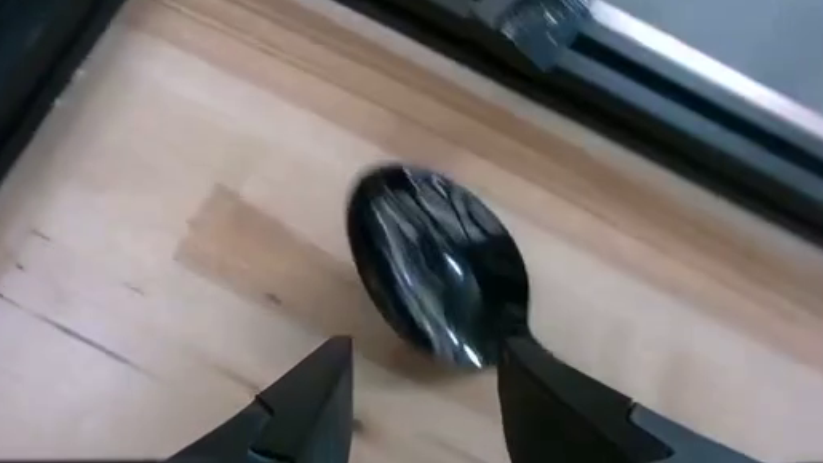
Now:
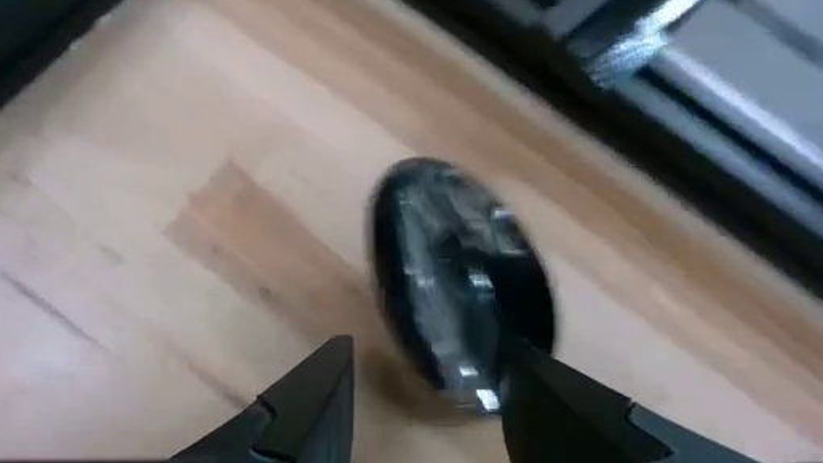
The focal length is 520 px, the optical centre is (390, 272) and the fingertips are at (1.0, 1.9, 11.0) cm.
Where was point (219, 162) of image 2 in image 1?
[207, 186]
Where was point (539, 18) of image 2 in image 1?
[473, 7]
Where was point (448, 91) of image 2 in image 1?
[406, 87]
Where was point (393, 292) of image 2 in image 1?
[384, 289]
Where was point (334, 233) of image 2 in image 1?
[323, 236]
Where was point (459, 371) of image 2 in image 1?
[450, 341]
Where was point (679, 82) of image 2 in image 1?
[617, 45]
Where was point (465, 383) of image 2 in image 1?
[457, 350]
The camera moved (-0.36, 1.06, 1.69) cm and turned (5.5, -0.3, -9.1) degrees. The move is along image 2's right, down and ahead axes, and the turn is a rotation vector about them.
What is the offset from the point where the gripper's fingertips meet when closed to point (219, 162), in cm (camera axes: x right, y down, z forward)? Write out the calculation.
Same point in image 1: (207, 186)
Lens distortion: small
Corrected for the turn = (207, 186) rotated by (-5.5, 0.3, 9.1) degrees = (224, 209)
Disparity in y = 209 - 162 = 47 px
Pixels from centre = 209 - 272 = -63 px
Depth = (focal length × move down - pixels from centre × move ahead) / disparity = (520 × 1.06 - (-63) × 1.69) / 47 = (551.2 - (-106.47)) / 47 = 657.67 / 47 = 14.0 cm
Right of the camera = (x - centre x) × depth / focal length = (219 - 390) × 14.0 / 520 = -4.6 cm
Down from the camera = (y - centre y) × depth / focal length = (162 - 272) × 14.0 / 520 = -3.0 cm
From the fingertips = (right, down, depth) - fingertips = (-4.6, -3.0, 14.0) - (1.0, 1.9, 11.0) = (-5.6, -4.9, 3.0) cm
Would the fingertips close on that exact spot? no
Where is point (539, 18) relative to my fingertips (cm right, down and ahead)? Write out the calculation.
Same point in image 1: (473, 7)
Lens distortion: small
Corrected for the turn = (473, 7) rotated by (-5.5, 0.3, 9.1) degrees = (508, 82)
Disparity in y = 82 - 18 = 64 px
Pixels from centre = 82 - 272 = -190 px
Depth = (focal length × move down - pixels from centre × move ahead) / disparity = (520 × 1.06 - (-190) × 1.69) / 64 = (551.2 - (-321.1)) / 64 = 872.3 / 64 = 13.6 cm
Right of the camera = (x - centre x) × depth / focal length = (539 - 390) × 13.6 / 520 = 3.9 cm
Down from the camera = (y - centre y) × depth / focal length = (18 - 272) × 13.6 / 520 = -6.6 cm
From the fingertips = (right, down, depth) - fingertips = (3.9, -6.6, 13.6) - (1.0, 1.9, 11.0) = (2.9, -8.5, 2.6) cm
Would the fingertips close on that exact spot? no
